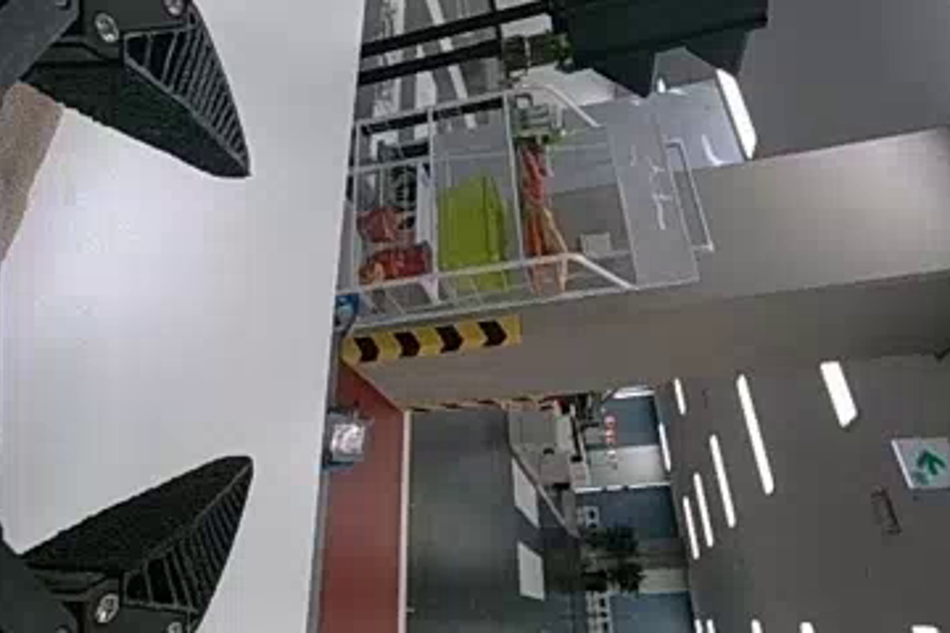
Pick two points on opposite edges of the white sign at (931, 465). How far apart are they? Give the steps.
True span ≈ 23.0 cm
Endpoints: (931, 439), (931, 489)
Span in pixels = 489 - 439 = 50 px
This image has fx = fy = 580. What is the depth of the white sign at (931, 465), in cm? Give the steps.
Depth = focal length * true span / span in pixels = 580 * 23.0 / 50 = 266.8 cm
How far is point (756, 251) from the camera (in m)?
2.284
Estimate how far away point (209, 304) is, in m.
0.452
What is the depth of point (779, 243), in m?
2.277
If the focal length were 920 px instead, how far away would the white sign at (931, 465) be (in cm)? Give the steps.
Depth = focal length * true span / span in pixels = 920 * 23.0 / 50 = 423.2 cm
